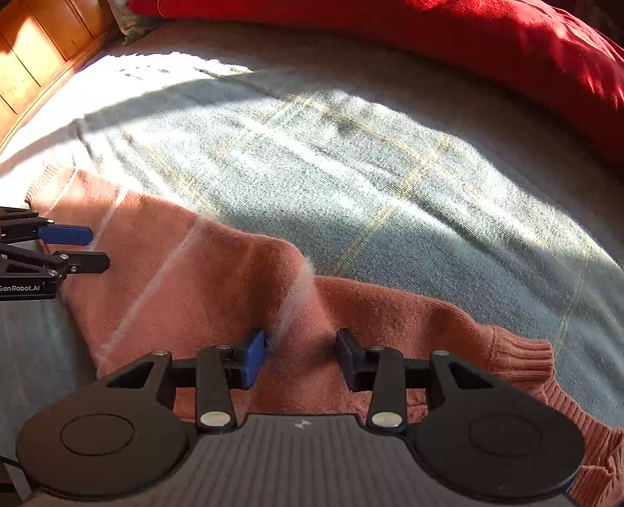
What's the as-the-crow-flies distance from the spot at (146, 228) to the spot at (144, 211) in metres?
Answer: 0.021
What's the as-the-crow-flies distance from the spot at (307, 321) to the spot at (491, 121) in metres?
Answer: 0.252
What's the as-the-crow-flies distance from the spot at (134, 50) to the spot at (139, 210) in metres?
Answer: 0.613
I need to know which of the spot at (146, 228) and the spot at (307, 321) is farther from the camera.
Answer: spot at (146, 228)
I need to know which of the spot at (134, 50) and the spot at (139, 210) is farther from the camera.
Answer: spot at (134, 50)
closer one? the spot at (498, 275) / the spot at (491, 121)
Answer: spot at (498, 275)
